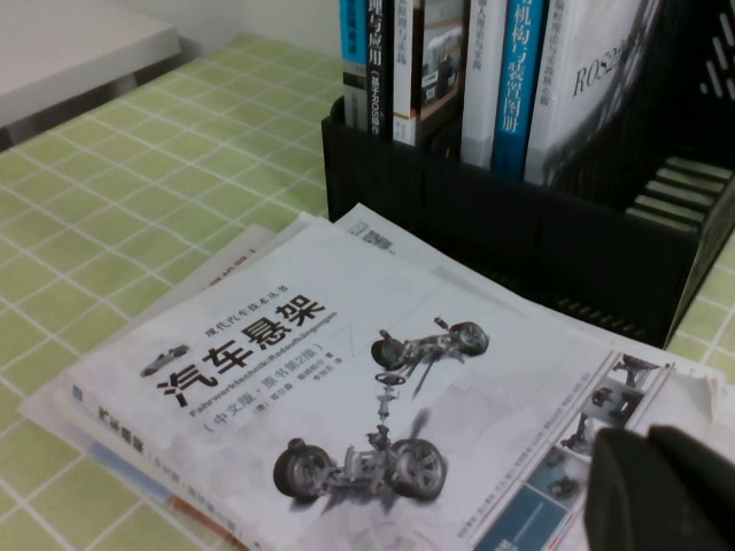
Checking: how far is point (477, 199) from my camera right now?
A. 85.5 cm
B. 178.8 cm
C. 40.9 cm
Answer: C.
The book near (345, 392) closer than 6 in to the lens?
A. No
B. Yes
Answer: A.
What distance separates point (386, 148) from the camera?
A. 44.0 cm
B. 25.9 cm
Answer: A.
